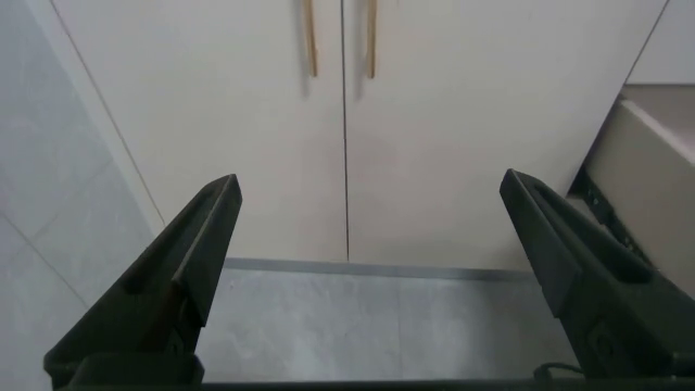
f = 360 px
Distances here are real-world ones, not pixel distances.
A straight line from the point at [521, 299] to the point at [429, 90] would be 585 millimetres long.
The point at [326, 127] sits 573 millimetres from the camera.
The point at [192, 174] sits 653 millimetres from the camera.
